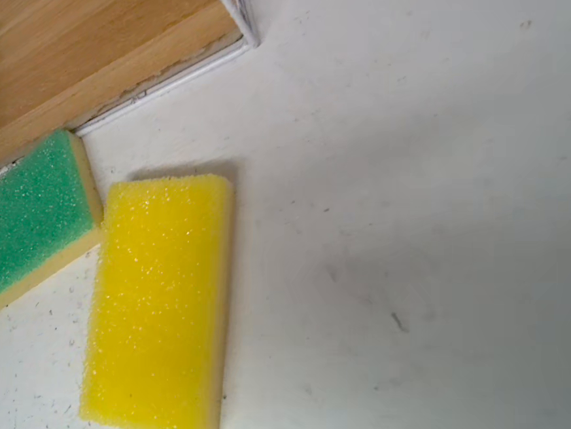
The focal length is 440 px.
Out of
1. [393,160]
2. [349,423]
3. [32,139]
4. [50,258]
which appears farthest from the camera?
[32,139]

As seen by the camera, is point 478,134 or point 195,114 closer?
point 478,134

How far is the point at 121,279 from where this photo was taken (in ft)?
0.687

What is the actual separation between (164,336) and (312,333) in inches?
2.61

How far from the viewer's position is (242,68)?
243 mm

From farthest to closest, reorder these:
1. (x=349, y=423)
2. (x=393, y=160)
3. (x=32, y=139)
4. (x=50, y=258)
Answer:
(x=32, y=139)
(x=50, y=258)
(x=393, y=160)
(x=349, y=423)

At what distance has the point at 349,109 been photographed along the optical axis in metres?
0.220

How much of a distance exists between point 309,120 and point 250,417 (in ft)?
0.438

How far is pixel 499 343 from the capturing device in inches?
7.19

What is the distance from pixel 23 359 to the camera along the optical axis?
9.39 inches

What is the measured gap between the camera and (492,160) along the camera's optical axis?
19.9cm

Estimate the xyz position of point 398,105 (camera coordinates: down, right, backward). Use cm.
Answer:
(-4.5, 4.7, -21.5)

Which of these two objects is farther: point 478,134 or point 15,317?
point 15,317

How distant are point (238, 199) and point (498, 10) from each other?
0.432 ft

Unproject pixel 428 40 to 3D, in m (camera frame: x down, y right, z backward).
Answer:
(-0.072, 0.059, -0.218)

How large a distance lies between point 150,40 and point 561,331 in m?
0.227

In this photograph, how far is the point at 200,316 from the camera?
195mm

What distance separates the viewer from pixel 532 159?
0.641 ft

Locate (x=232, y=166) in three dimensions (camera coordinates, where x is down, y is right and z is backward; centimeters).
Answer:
(-2.3, -2.9, -23.1)

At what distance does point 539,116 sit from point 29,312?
273 mm

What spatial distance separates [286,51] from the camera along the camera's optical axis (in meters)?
0.238

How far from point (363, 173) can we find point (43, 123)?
19.7 cm
